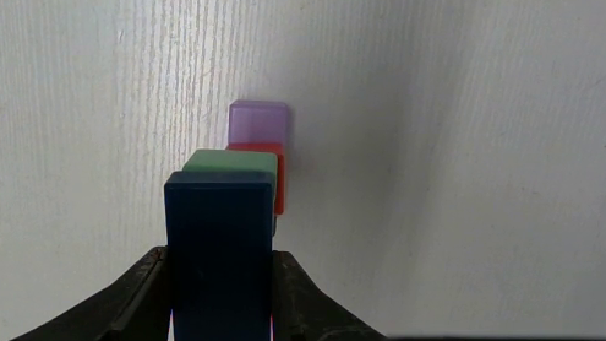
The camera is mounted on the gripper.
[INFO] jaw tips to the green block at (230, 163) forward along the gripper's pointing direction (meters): 0.028
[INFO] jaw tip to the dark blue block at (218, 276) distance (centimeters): 0.6
